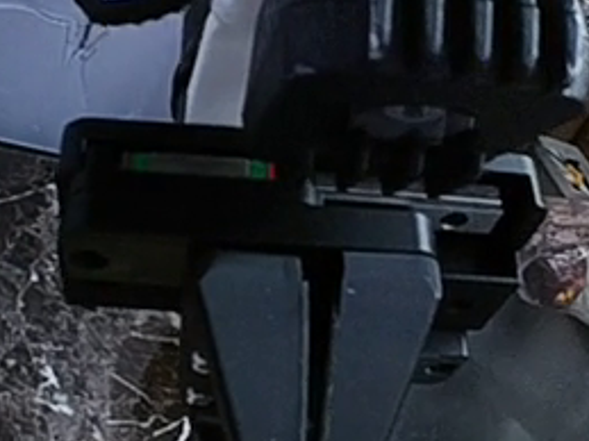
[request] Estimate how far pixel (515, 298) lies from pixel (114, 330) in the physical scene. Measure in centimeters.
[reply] That's roughly 46.3 cm.
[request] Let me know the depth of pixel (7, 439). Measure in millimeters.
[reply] Maybe 470 mm.
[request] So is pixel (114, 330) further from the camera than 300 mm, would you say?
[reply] Yep
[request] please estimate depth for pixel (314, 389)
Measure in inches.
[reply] Maybe 5.4 in.
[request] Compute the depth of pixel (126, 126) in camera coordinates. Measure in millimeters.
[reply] Approximately 150 mm.
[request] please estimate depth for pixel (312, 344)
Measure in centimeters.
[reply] 14.1 cm.
